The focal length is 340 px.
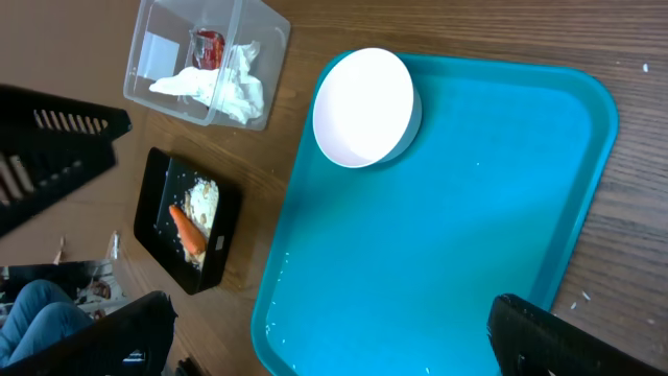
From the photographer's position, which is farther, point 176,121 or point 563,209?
point 176,121

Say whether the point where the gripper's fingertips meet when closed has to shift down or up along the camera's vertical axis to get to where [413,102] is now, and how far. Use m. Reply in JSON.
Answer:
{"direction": "up", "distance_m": 0.110}

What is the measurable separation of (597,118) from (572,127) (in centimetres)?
1.7

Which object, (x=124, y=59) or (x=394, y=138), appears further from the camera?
(x=124, y=59)

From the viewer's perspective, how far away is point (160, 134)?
0.72m

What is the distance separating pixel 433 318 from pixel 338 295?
11.4cm

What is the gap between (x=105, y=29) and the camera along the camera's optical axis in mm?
669

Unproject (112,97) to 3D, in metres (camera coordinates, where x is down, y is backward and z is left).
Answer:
(-0.189, -0.715, 0.466)

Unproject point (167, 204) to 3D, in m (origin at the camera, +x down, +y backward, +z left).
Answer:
(0.035, -0.671, 0.325)

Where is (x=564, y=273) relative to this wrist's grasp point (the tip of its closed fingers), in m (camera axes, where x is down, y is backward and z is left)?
(0.032, -0.165, -0.181)

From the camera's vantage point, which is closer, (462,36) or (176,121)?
(462,36)

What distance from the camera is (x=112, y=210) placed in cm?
80.5

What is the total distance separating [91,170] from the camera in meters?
0.16

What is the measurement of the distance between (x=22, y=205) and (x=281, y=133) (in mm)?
348

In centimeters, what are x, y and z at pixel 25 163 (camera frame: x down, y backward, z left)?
(-1.1, -15.4, 14.0)

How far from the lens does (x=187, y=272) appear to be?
585 mm

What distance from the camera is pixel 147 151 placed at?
75.6cm

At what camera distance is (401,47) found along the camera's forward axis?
36.9 centimetres

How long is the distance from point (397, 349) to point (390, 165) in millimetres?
188

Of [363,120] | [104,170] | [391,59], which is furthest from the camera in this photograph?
[363,120]

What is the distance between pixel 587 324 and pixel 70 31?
87.6cm

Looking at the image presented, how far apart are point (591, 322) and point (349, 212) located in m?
0.23

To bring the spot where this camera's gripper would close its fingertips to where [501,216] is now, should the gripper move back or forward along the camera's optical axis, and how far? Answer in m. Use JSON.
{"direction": "forward", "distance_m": 0.195}

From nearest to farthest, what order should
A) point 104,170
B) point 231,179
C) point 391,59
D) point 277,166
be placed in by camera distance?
point 104,170
point 391,59
point 277,166
point 231,179

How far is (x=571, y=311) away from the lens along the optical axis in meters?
0.26

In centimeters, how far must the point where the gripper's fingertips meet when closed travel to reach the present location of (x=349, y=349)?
32.0

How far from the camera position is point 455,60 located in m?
0.31
